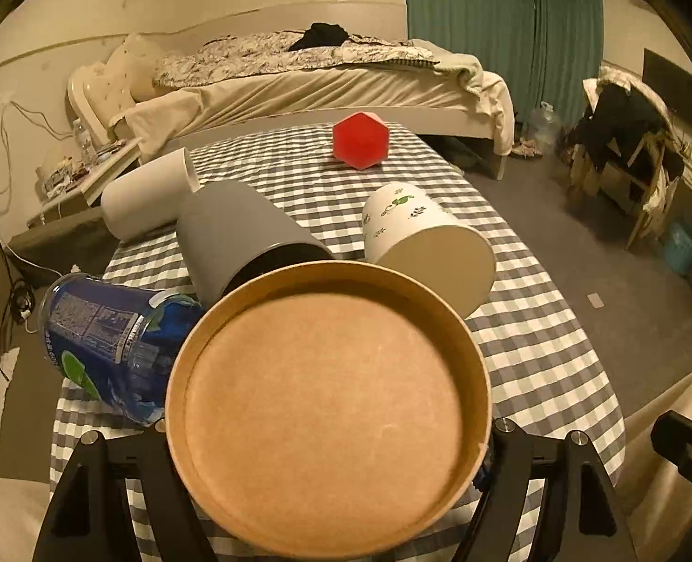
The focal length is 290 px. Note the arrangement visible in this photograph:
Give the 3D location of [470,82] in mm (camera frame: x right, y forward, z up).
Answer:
(565, 969, 896)

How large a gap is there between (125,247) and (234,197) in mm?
185

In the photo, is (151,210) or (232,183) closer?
(232,183)

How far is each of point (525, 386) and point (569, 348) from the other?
51 mm

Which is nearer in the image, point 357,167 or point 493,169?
point 357,167

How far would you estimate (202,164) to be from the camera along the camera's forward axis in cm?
35.9

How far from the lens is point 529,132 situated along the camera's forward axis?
187.9 cm

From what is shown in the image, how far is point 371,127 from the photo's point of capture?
27.5 centimetres

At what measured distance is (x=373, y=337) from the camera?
77 mm

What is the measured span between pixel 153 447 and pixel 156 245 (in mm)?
228

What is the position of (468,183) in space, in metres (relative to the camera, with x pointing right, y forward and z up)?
(0.138, 0.288, 0.109)

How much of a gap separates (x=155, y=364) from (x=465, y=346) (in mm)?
117

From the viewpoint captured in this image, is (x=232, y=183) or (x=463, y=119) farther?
(x=463, y=119)

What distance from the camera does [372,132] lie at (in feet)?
0.91

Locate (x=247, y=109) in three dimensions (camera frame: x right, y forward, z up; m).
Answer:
(-0.399, 0.991, 0.721)

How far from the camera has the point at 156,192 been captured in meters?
0.21

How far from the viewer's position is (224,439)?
6.0cm

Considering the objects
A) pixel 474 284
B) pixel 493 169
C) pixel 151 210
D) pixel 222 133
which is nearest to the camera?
pixel 474 284

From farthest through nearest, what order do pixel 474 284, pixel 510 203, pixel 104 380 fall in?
pixel 510 203, pixel 474 284, pixel 104 380

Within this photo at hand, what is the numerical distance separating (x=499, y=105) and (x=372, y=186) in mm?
1296

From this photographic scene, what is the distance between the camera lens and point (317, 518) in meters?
0.05

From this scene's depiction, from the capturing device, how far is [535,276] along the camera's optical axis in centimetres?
18.9
